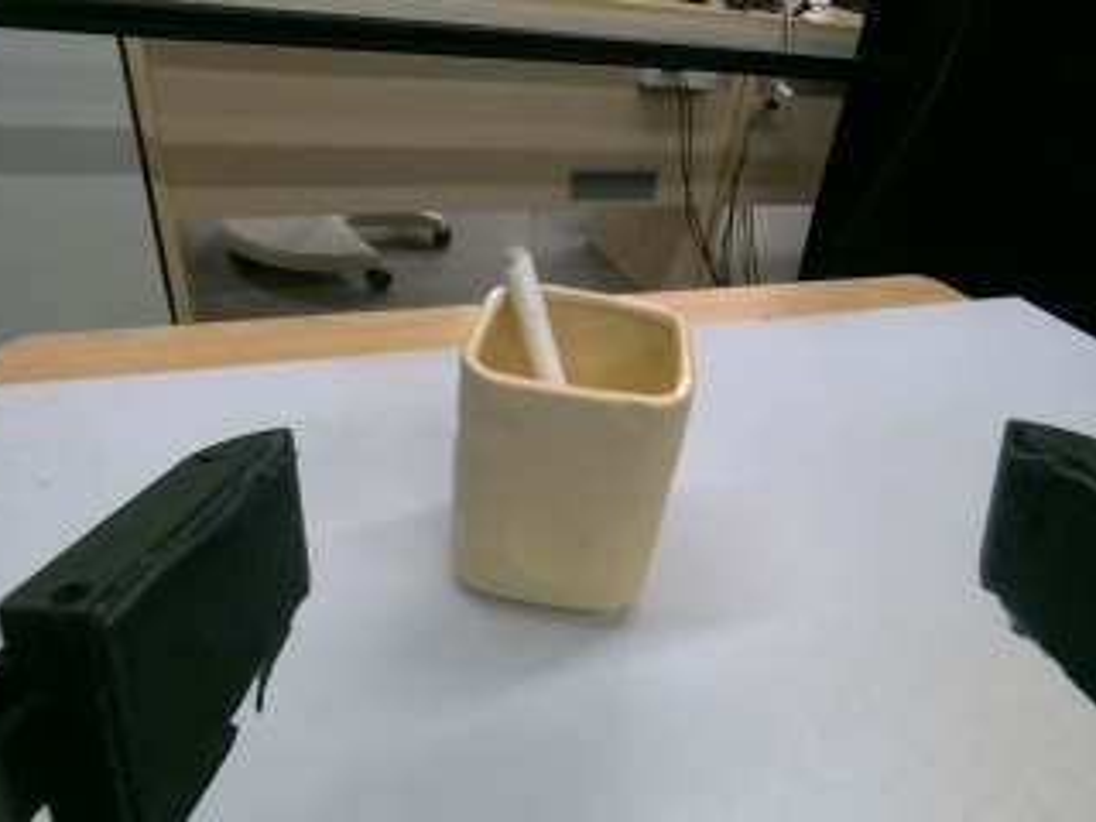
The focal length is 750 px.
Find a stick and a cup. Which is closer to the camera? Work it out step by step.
Stick: at (532, 316), depth ≈ 29.2 cm
Cup: at (573, 450), depth ≈ 25.5 cm
Compare the depths: 25.5 < 29.2
Answer: cup
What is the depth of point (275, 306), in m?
1.721
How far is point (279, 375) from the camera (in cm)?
42.8
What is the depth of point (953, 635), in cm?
32.7
